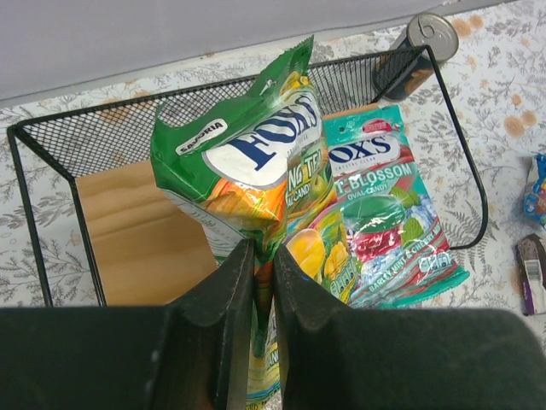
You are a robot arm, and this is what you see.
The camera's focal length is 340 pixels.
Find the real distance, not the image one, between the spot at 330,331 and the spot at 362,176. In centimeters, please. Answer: Roughly 25.7 centimeters.
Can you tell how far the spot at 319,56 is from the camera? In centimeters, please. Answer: Maybe 53.1 centimeters.
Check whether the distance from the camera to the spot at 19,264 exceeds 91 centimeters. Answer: no
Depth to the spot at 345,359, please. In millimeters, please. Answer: 33 millimeters from the camera.
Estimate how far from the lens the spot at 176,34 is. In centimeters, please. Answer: It's about 43.9 centimeters away.
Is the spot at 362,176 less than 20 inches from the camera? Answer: yes
